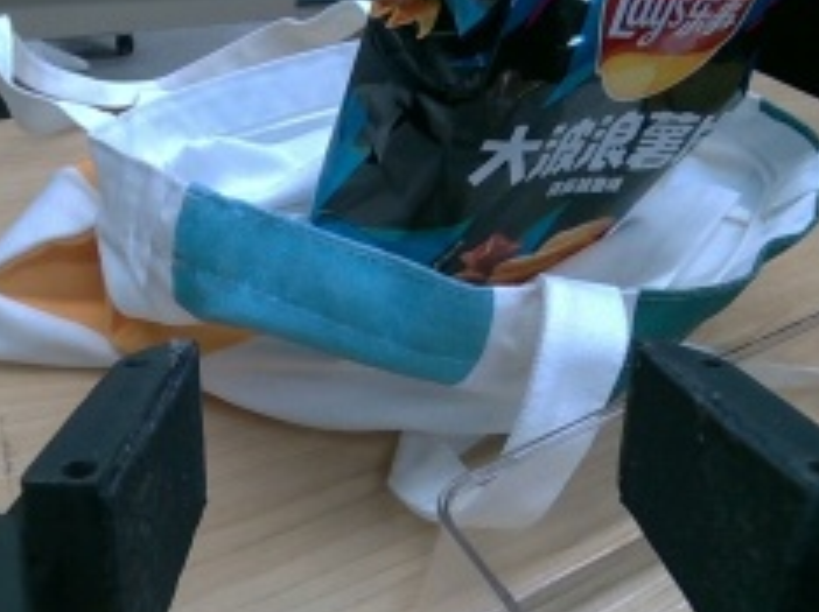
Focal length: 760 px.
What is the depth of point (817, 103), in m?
0.616
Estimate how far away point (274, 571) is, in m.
0.245
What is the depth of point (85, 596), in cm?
7.2
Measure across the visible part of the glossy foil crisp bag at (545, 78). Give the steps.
Real size ≈ 12.6 cm
Edge pixels: (370, 25), (711, 129)
Size in the image = √((711 − 370)² + (129 − 25)²) = 357 px
